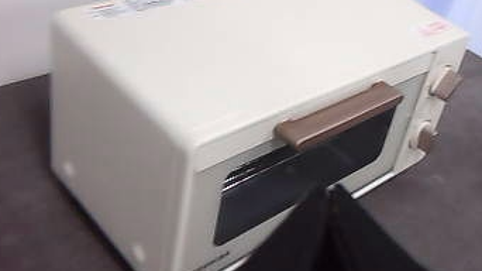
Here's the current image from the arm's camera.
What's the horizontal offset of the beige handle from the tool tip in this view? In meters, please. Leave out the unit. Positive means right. -0.018
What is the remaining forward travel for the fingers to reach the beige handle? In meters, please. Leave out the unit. 0.349
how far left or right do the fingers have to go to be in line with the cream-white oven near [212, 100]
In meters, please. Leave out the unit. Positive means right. -0.089
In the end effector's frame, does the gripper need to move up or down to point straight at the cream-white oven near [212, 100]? down
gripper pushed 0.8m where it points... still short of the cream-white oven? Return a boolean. false
